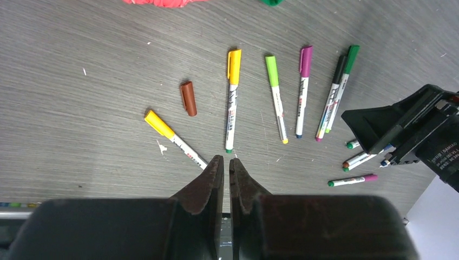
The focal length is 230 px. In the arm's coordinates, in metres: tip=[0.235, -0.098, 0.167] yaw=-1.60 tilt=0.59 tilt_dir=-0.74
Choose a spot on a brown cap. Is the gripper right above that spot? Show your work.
Brown cap: pixel (187, 91)
Spot straight below the gripper: (174, 96)
Gap right in the image ~ 0.012 m
Gap up in the image ~ 0.006 m
Image right, in the arm's axes = (cos(yaw), sin(yaw)) = (cos(-1.60), sin(-1.60)) = (-0.029, -1.000)
Image up, in the arm's axes = (-sin(yaw), cos(yaw)) = (1.000, -0.029)
Move = gap right * image right + gap up * image up = 0.012 * (-0.029, -1.000) + 0.006 * (1.000, -0.029) = (0.006, -0.012) m
Goal = tip + move = (0.235, -0.098) + (0.006, -0.012) = (0.241, -0.110) m
Length of the move = sqrt(0.006**2 + (-0.012)**2) = 0.013 m
Lined up (within 0.02 m)? 0.013 < 0.02, so yes
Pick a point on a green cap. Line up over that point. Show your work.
Green cap: pixel (271, 66)
Spot straight below the gripper: (174, 96)
Gap right in the image ~ 0.123 m
Gap up in the image ~ 0.029 m
Image right, in the arm's axes = (cos(yaw), sin(yaw)) = (cos(-1.60), sin(-1.60)) = (-0.029, -1.000)
Image up, in the arm's axes = (-sin(yaw), cos(yaw)) = (1.000, -0.029)
Move = gap right * image right + gap up * image up = 0.123 * (-0.029, -1.000) + 0.029 * (1.000, -0.029) = (0.025, -0.124) m
Goal = tip + move = (0.235, -0.098) + (0.025, -0.124) = (0.260, -0.222) m
Length of the move = sqrt(0.025**2 + (-0.124)**2) = 0.126 m
Lined up already (within 0.02 m)? 0.126 >= 0.02, so no
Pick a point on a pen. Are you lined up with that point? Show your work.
Pen: pixel (306, 51)
Spot straight below the gripper: (174, 96)
Gap right in the image ~ 0.175 m
Gap up in the image ~ 0.045 m
Image right, in the arm's axes = (cos(yaw), sin(yaw)) = (cos(-1.60), sin(-1.60)) = (-0.029, -1.000)
Image up, in the arm's axes = (-sin(yaw), cos(yaw)) = (1.000, -0.029)
Move = gap right * image right + gap up * image up = 0.175 * (-0.029, -1.000) + 0.045 * (1.000, -0.029) = (0.040, -0.176) m
Goal = tip + move = (0.235, -0.098) + (0.040, -0.176) = (0.275, -0.274) m
Length of the move = sqrt(0.040**2 + (-0.176)**2) = 0.180 m
Lined up (within 0.02 m)? 0.180 >= 0.02, so no
